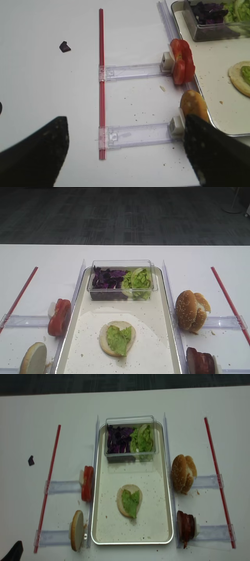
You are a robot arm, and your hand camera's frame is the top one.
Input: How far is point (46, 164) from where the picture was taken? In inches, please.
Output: 3.6 inches
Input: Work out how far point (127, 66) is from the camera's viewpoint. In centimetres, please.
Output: 41.1 centimetres
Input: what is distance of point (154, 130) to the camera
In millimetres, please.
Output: 332 millimetres
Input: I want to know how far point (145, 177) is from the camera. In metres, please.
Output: 0.292 metres
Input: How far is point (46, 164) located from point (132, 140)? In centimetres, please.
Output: 24.3 centimetres
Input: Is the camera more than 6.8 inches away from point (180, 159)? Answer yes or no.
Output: yes
